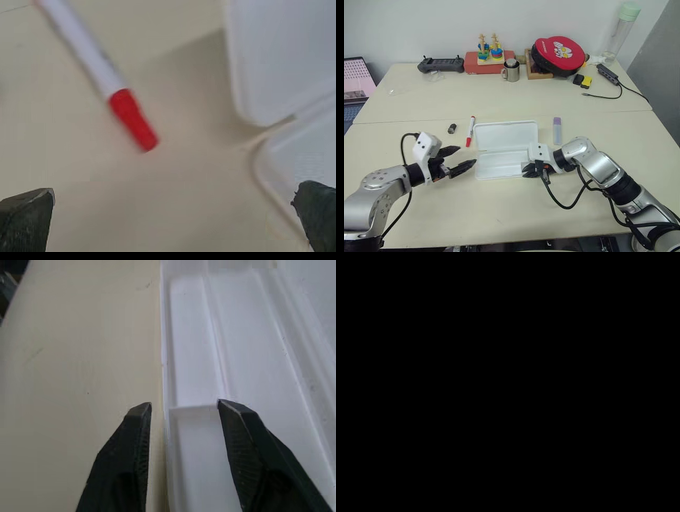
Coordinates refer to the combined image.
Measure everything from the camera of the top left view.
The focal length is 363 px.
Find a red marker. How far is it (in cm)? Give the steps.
Pixel: (94, 64)
Edges: (85, 72), (107, 57)
Size in the image = sqrt((107 - 85)^2 + (72 - 57)^2) = 27 px
Actual size: about 1.6 cm
Distance from the camera = focal length * actual size / size in the image = 363 * 1.6 / 27 = 21.5 cm
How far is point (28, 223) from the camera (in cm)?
8.2
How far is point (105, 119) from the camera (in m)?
0.196
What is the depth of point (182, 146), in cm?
19.1
